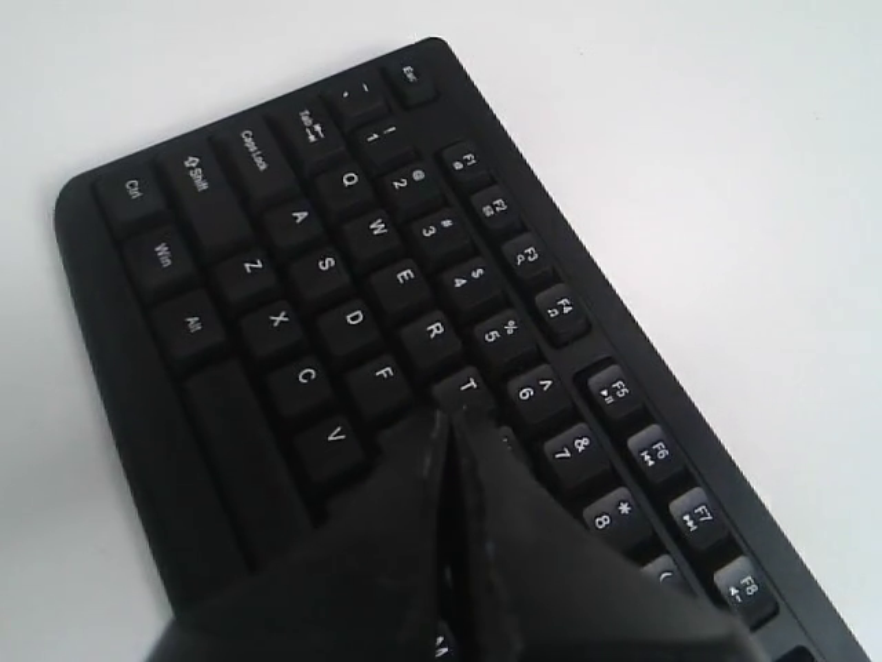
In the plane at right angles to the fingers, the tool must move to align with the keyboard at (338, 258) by 1.2 in left and 0.6 in up.
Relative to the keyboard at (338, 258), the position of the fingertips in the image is lower.
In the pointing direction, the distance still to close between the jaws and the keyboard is 3.6 in.
